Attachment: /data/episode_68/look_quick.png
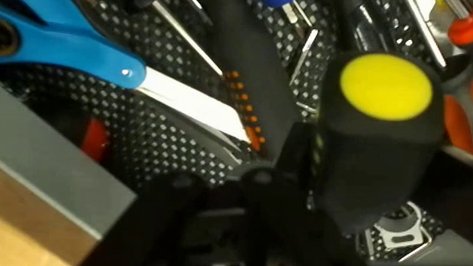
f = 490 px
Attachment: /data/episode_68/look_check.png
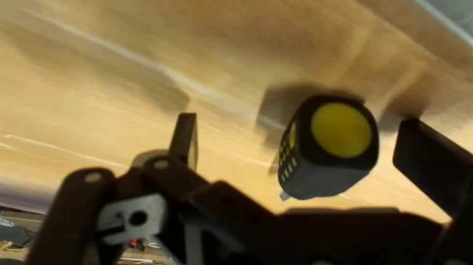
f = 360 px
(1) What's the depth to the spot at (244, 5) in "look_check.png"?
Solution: The spot at (244, 5) in "look_check.png" lies at roughly 11.0 cm from the camera.
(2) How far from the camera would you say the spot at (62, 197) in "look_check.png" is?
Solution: From the lens, the spot at (62, 197) in "look_check.png" is about 9.8 cm away.
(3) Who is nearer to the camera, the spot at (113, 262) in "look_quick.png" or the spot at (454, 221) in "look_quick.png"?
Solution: Looking at the spot at (113, 262) in "look_quick.png" and the spot at (454, 221) in "look_quick.png", what sits nearer the lens is the spot at (113, 262) in "look_quick.png".
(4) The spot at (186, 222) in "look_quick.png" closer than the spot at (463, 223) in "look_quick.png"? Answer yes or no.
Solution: yes
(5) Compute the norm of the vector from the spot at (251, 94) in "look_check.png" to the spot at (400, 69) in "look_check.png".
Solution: The segment joining the spot at (251, 94) in "look_check.png" and the spot at (400, 69) in "look_check.png" has a length of 5.9 cm.
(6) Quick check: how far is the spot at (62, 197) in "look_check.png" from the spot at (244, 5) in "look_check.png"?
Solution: The segment joining the spot at (62, 197) in "look_check.png" and the spot at (244, 5) in "look_check.png" has a length of 7.7 cm.
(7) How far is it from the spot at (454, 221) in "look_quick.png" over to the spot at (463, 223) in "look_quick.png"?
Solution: The vector from the spot at (454, 221) in "look_quick.png" to the spot at (463, 223) in "look_quick.png" has a length of 0.3 cm.
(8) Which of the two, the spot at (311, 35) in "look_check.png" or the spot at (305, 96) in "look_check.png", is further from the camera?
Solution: Comparing the spot at (311, 35) in "look_check.png" with the spot at (305, 96) in "look_check.png", the object at greater depth is the spot at (305, 96) in "look_check.png".
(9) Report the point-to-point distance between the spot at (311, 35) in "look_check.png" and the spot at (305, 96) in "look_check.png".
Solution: The estimated distance from the spot at (305, 96) in "look_check.png" to the spot at (311, 35) in "look_check.png" is 3.6 cm.
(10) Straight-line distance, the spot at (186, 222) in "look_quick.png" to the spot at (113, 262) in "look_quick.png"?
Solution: Measured point to point, the spot at (186, 222) in "look_quick.png" and the spot at (113, 262) in "look_quick.png" are 2.1 cm apart.
